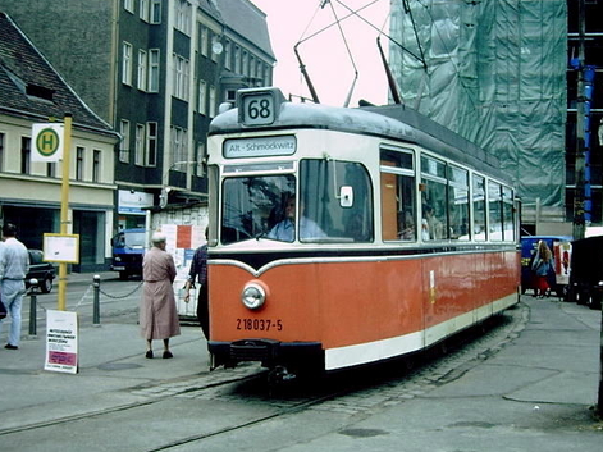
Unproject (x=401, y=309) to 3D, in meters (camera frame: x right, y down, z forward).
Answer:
(1.15, 0.96, 10.48)

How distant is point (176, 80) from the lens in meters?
52.1

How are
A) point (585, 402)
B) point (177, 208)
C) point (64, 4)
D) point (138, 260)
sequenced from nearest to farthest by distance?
point (585, 402), point (177, 208), point (138, 260), point (64, 4)

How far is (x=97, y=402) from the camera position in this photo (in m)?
9.51

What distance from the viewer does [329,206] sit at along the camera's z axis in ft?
31.7

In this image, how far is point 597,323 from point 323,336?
1230cm

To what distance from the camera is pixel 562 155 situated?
4322 cm

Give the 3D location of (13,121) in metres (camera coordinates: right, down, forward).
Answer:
(-12.02, -4.38, 38.11)

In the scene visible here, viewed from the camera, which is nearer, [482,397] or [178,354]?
[482,397]

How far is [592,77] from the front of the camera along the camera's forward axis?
3589cm

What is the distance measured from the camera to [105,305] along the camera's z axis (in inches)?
945

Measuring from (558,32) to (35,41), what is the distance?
2654 centimetres

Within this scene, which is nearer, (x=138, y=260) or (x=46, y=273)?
(x=46, y=273)

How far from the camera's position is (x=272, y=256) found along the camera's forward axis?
957 centimetres

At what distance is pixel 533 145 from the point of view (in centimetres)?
4287

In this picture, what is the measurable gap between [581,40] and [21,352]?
21113mm

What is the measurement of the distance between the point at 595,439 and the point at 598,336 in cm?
951

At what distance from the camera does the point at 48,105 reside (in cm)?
4158

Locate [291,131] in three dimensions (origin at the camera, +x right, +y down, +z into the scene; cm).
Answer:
(-11, -101, 971)

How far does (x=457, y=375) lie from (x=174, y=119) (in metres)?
42.4

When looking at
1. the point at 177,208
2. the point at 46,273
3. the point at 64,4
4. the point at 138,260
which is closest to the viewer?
the point at 177,208

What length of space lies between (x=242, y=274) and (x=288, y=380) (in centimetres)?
213

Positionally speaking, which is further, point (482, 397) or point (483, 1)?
point (483, 1)
